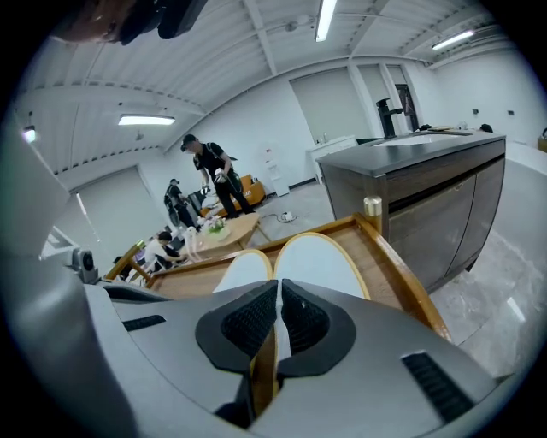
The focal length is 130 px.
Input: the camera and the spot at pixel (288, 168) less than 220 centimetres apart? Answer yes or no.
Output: no
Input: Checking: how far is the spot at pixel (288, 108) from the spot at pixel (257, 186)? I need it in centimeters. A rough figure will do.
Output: 197
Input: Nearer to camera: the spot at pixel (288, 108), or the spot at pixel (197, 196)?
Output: spot at pixel (288, 108)
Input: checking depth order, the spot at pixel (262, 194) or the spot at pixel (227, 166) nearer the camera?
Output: spot at pixel (227, 166)
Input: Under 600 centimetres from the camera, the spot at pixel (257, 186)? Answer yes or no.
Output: yes
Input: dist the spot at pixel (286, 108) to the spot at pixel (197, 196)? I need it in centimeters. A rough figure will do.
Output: 319
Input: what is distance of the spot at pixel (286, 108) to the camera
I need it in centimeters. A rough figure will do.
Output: 237
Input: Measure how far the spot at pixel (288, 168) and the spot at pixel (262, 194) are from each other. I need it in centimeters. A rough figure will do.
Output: 91
